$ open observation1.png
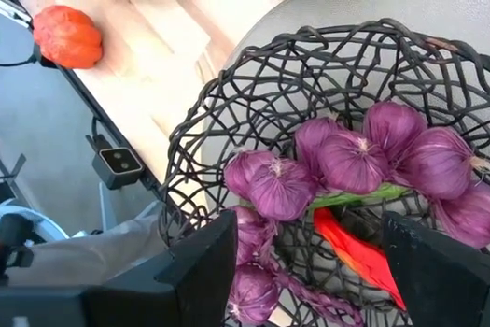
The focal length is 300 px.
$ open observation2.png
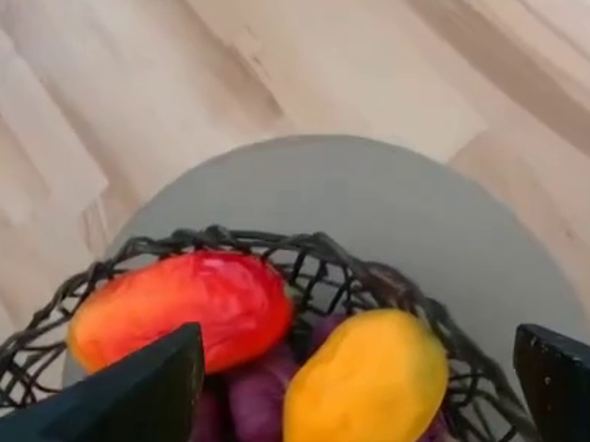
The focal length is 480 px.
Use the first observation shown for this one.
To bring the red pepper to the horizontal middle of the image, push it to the left.
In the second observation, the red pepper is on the left.
